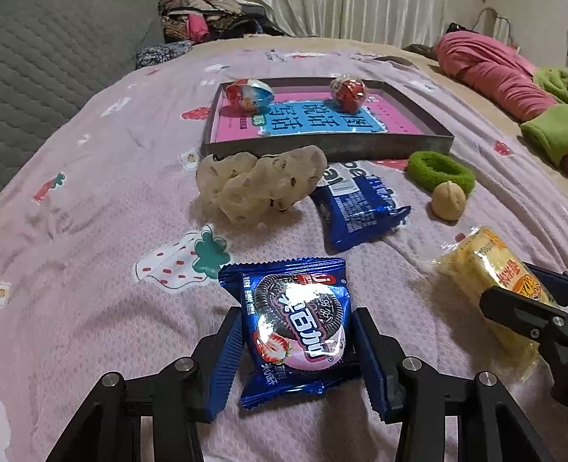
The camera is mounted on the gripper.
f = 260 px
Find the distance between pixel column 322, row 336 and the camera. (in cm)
10.6
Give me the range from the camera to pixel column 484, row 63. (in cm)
57.7
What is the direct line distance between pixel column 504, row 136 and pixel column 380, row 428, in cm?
58.2
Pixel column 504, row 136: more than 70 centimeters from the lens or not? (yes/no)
no
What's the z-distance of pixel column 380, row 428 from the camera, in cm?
9.3
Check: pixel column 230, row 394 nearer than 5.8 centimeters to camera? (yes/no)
no
